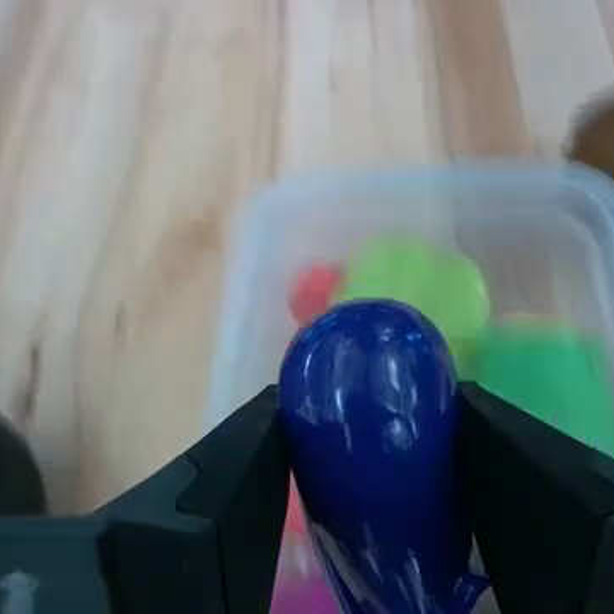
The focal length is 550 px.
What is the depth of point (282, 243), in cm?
19.0
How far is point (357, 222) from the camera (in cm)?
19.0
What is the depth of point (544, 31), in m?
0.27
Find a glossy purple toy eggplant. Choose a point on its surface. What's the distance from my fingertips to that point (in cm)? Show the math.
Where the fingertips would meet: at (368, 410), depth ≈ 11.0 cm
Glossy purple toy eggplant: at (367, 381), depth ≈ 8.6 cm
Ahead = object depth − fingertip depth = 8.6 − 11.0 = -2.4 cm
Right of the fingertips ≈ -0.2 cm
Down from the fingertips ≈ -0.9 cm
Total distance = √(ahead² + right² + down²) = √((-2.4)² + (-0.2)² + (-0.9)²) = 2.6 cm
